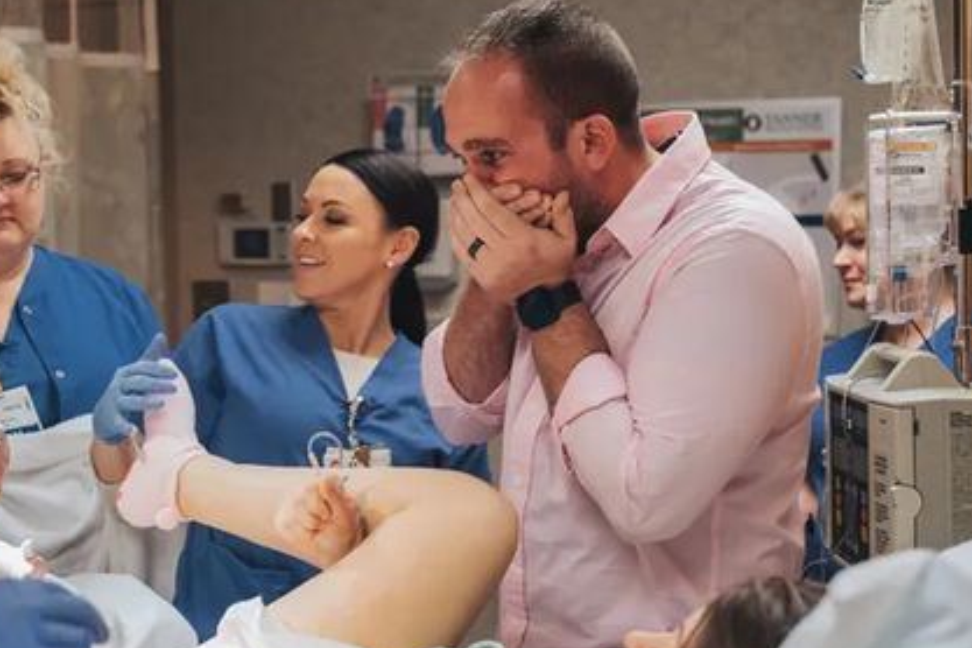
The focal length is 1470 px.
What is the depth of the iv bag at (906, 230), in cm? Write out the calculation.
Endpoints: (910, 110), (916, 320)
Real size ≈ 24.0 cm
Apparent size = √((916 - 910)² + (320 - 110)²) = 210 px
Depth = focal length · real size / apparent size = 1470 · 24.0 / 210 = 168.0 cm
